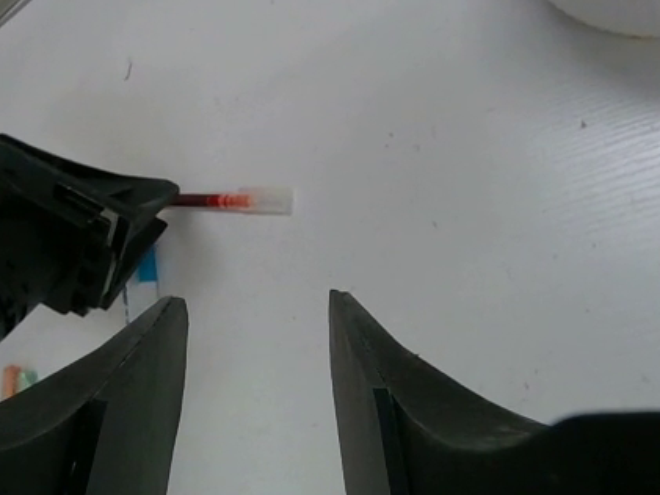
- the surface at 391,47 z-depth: 36.5 cm.
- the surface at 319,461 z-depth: 36.5 cm.
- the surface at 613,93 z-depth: 30.0 cm.
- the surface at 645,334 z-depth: 28.5 cm.
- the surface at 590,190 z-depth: 30.2 cm.
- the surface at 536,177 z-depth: 31.5 cm.
